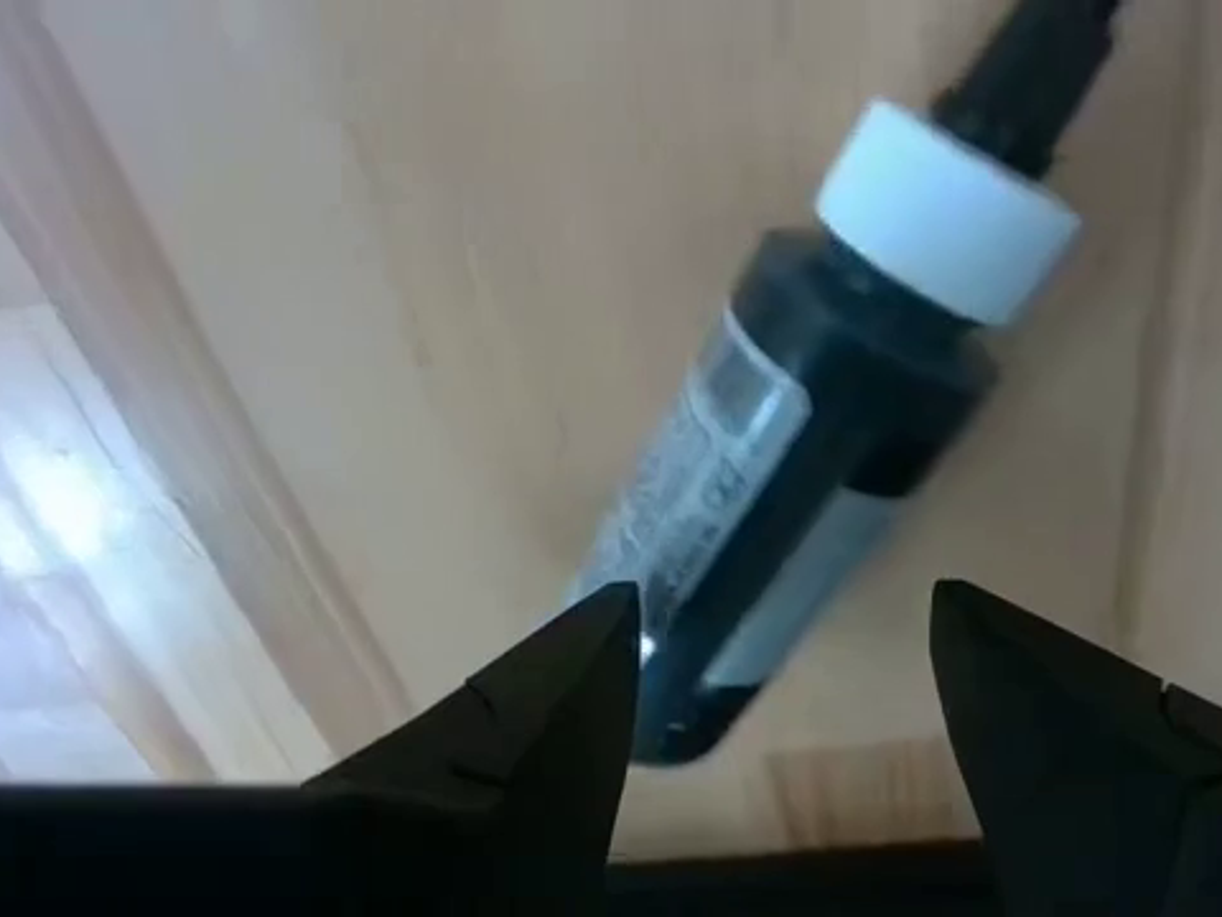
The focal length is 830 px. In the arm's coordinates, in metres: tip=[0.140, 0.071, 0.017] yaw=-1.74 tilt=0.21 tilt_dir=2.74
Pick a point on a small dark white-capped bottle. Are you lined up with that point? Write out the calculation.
Small dark white-capped bottle: pixel (823, 459)
Spot straight below the gripper: (791, 609)
Offset right in the picture ≈ 0.003 m
Offset up in the picture ≈ 0.025 m
Picture right, in the arm's axes = (cos(yaw), sin(yaw)) = (cos(-1.74), sin(-1.74)) = (-0.168, -0.986)
Picture up, in the arm's axes = (-sin(yaw), cos(yaw)) = (0.986, -0.168)
Move = offset right * picture right + offset up * picture up = 0.003 * (-0.168, -0.986) + 0.025 * (0.986, -0.168) = (0.024, -0.007) m
Target = tip + move = (0.140, 0.071) + (0.024, -0.007) = (0.164, 0.064) m
Length of the move = sqrt(0.024^2 + (-0.007)^2) = 0.025 m
Lined up (within 0.02 m)? 0.025 >= 0.02, so no
